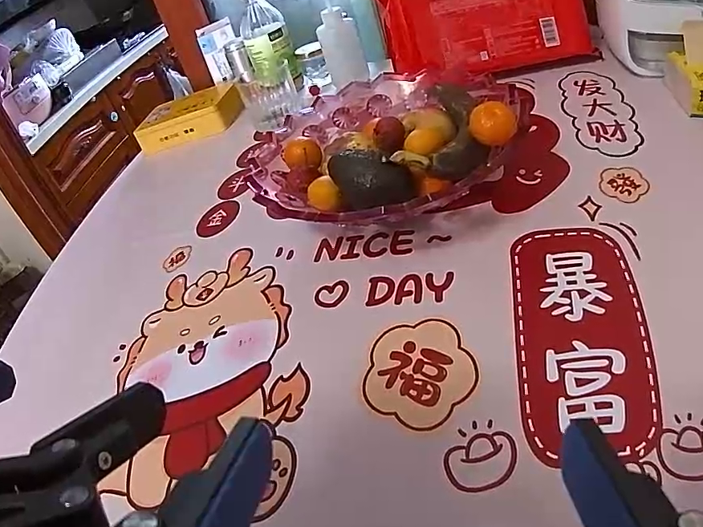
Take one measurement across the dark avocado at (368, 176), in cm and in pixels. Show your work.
Actual size ≈ 6.4 cm
Endpoints: (334, 182), (407, 170)
Size in the image = √((407 − 334)² + (182 − 170)²) = 74 px
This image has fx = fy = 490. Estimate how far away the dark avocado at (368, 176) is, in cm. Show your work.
Depth = focal length × actual size / size in the image = 490 × 6.4 / 74 = 42.4 cm
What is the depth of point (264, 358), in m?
0.376
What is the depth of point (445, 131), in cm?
44.8
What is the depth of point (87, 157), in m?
1.356
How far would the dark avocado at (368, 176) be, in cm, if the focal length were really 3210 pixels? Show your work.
Depth = focal length × actual size / size in the image = 3210 × 6.4 / 74 = 277.6 cm
